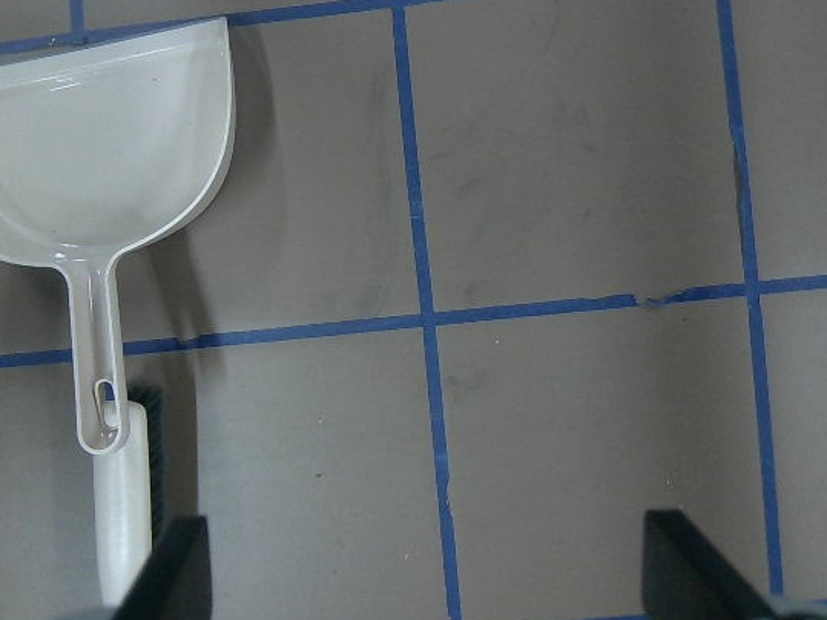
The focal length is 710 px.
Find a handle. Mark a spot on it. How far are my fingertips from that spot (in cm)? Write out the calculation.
Where the fingertips would meet: pixel (424, 531), depth ≈ 16.0 cm
Handle: pixel (100, 410), depth ≈ 46.0 cm
Forward = object depth - fingertip depth = 46.0 - 16.0 = 30.0 cm
Right of the fingertips ≈ -18.7 cm
Down from the fingertips ≈ 3.0 cm
Straight-line distance = √(forward² + right² + down²) = √(30.0² + (-18.7)² + 3.0²) = 35.5 cm
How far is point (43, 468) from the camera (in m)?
0.548
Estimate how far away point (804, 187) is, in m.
0.518
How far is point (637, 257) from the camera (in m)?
0.524
